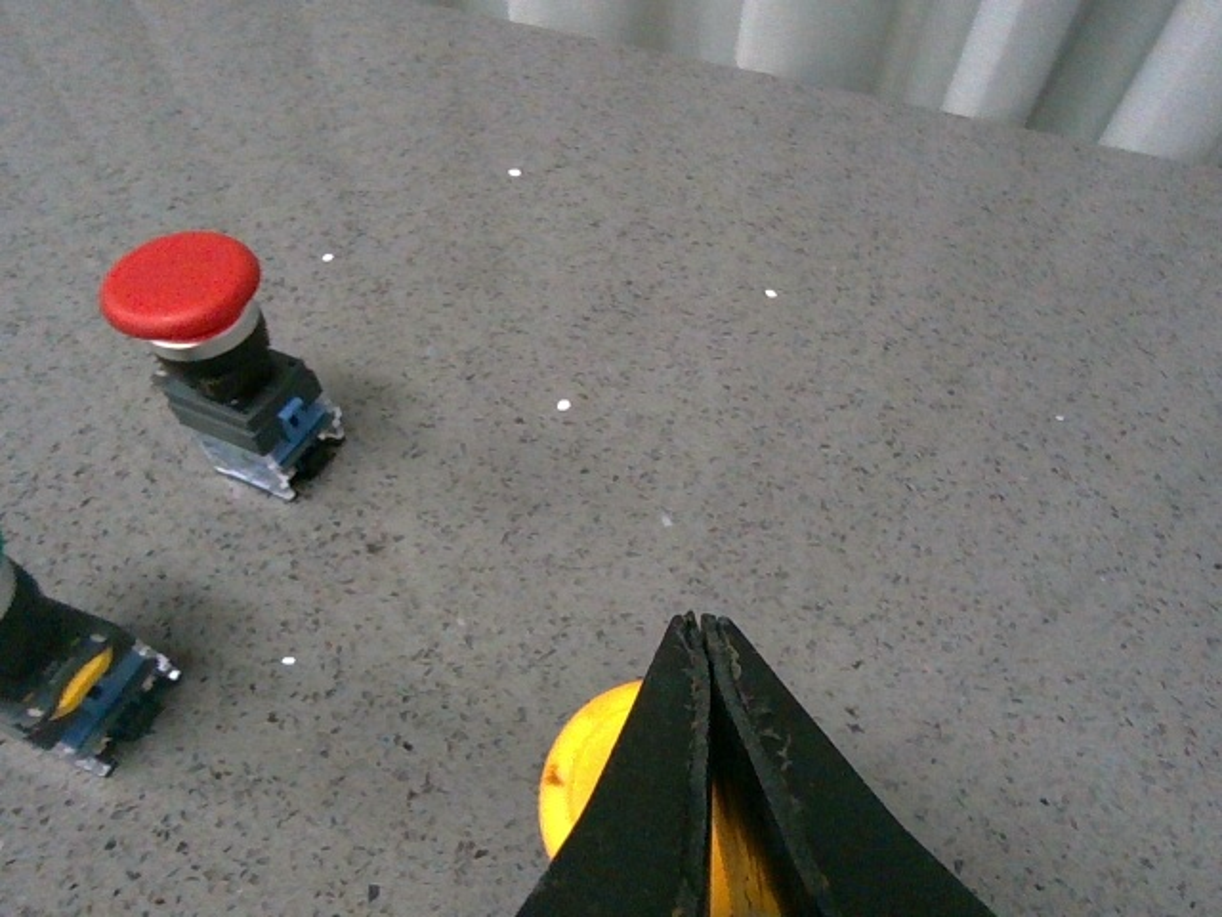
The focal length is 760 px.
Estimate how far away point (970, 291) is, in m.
0.31
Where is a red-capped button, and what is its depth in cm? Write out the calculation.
Location: (180, 287)
Edge pixels: (102, 287), (256, 287)
Size in the image = 256 - 102 = 154 px
Physical size ≈ 3.6 cm
Distance = focal length × physical size / size in the image = 760 × 3.6 / 154 = 17.8 cm
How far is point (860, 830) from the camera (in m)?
0.06
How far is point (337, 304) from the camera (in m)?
0.30
